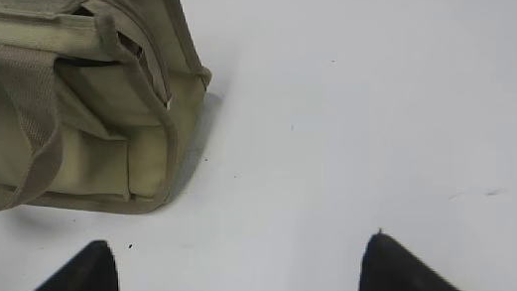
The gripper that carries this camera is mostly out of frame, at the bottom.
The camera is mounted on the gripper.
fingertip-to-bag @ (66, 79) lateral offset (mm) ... 103 left
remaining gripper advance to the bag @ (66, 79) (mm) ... 204
